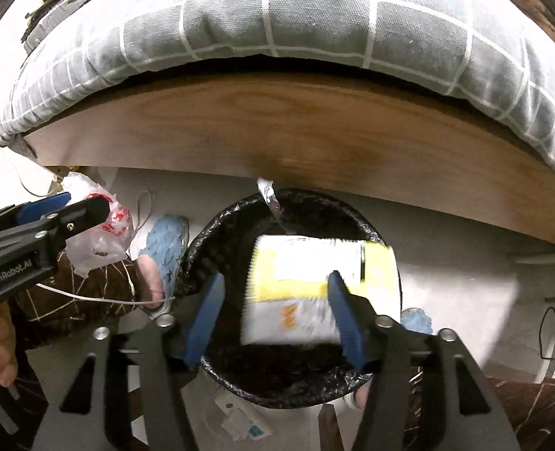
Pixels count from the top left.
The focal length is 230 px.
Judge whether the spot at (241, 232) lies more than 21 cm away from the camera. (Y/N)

Y

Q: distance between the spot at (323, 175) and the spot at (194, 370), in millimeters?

approx. 230 mm

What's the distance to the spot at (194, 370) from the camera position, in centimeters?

approx. 6.5 cm

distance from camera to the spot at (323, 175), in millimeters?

approx. 251 mm

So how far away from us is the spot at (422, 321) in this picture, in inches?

approx. 15.9 in

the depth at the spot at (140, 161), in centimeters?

approx. 30.4 cm

